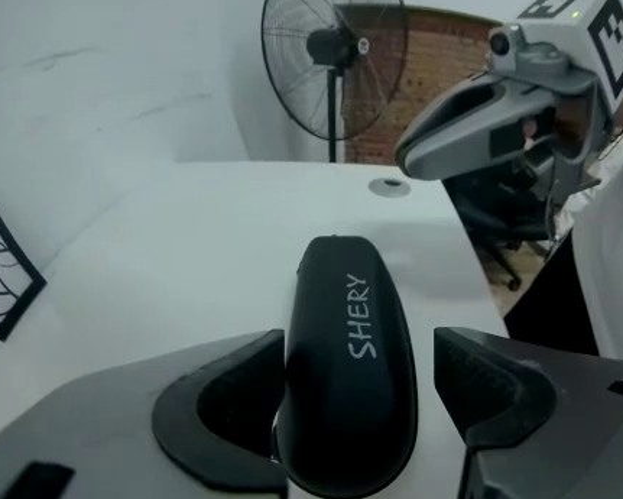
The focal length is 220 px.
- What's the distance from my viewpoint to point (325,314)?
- roughly 119 mm
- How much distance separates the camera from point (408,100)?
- roughly 1251 mm
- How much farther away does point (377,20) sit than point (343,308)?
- roughly 463 mm
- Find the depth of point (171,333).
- roughly 177 mm
